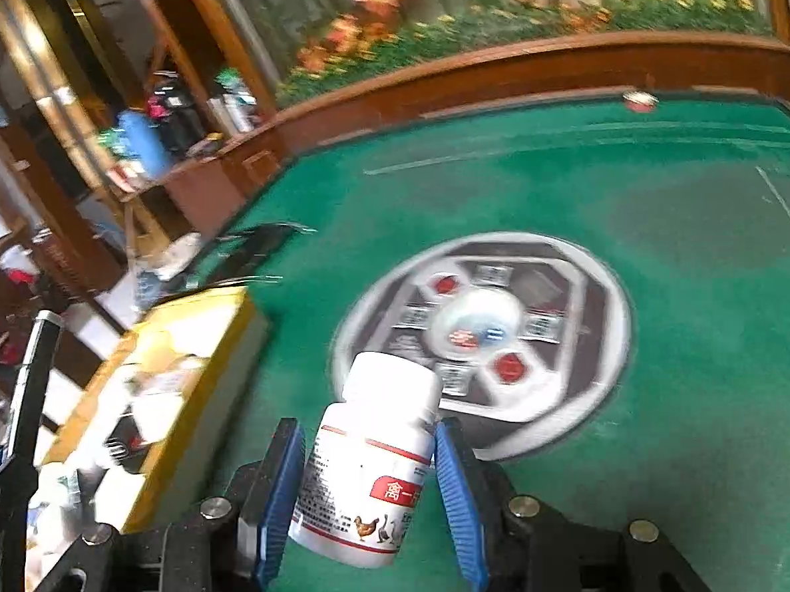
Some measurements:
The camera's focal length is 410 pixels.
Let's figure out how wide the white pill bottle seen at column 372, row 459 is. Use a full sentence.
The white pill bottle seen at column 372, row 459 is roughly 3.3 cm across.
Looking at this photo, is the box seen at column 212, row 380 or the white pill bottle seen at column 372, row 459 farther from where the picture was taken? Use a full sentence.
Between the white pill bottle seen at column 372, row 459 and the box seen at column 212, row 380, the one that lies farther from the camera is the box.
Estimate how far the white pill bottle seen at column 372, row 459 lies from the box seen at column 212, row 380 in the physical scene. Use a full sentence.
Measured point to point, the box seen at column 212, row 380 and the white pill bottle seen at column 372, row 459 are 19.2 cm apart.
